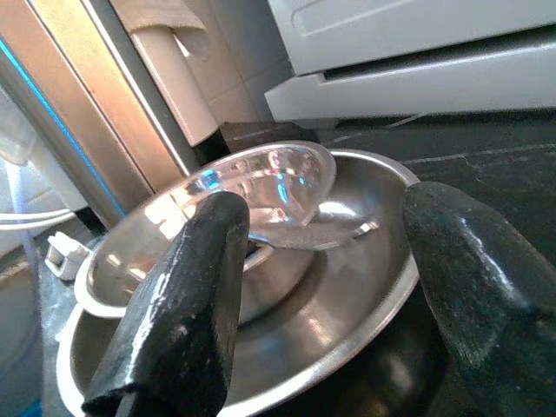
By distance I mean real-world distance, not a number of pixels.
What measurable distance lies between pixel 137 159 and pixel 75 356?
0.18 metres

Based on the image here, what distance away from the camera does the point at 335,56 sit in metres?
0.41

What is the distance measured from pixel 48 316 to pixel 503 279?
0.929 ft

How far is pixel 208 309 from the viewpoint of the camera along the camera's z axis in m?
0.06

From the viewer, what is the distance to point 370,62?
38.8 cm

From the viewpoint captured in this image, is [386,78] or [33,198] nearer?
[386,78]

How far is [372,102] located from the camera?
1.298 feet

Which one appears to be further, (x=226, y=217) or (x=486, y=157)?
(x=486, y=157)

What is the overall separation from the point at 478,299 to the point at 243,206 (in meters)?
0.06

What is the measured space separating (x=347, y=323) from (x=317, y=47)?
36.7 centimetres

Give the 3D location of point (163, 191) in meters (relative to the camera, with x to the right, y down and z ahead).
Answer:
(-0.079, -0.009, 0.245)

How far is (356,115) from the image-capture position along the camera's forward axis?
421mm

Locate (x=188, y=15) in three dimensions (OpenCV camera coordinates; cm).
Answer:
(-10.1, -22.3, 40.6)

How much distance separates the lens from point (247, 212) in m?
0.09

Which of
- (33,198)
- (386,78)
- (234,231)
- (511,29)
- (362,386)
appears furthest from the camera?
(33,198)

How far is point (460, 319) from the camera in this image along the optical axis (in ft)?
0.23

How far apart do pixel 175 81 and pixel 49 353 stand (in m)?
0.28

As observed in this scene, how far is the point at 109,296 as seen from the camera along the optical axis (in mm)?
183

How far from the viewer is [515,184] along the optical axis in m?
0.19

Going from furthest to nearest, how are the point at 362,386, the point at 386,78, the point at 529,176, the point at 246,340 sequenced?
the point at 386,78 → the point at 529,176 → the point at 246,340 → the point at 362,386

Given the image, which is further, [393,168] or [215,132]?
[215,132]

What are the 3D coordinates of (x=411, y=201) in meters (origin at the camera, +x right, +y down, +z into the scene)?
(0.036, -0.001, 0.090)
